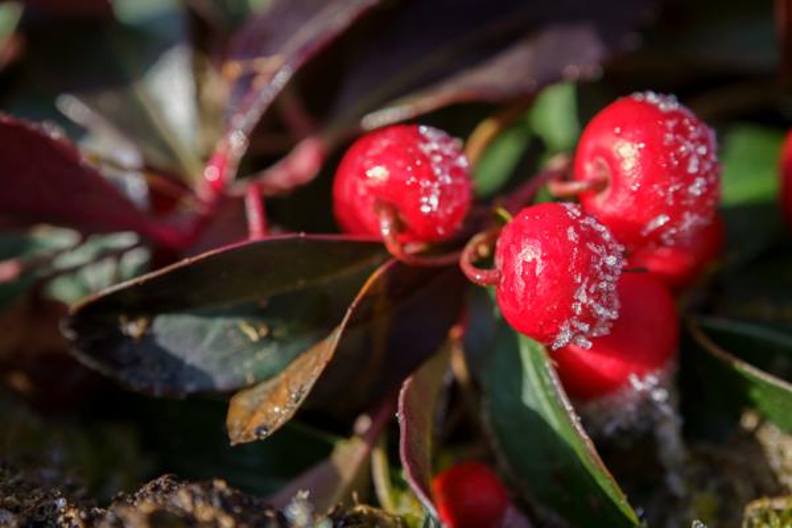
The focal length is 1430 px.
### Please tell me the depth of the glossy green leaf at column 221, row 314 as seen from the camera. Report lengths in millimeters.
about 99 millimeters

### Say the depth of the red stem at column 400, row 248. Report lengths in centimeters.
about 9.6 centimeters

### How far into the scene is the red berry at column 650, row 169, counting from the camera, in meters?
about 0.093 meters

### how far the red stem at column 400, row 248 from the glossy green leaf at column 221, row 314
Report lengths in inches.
about 0.5 inches

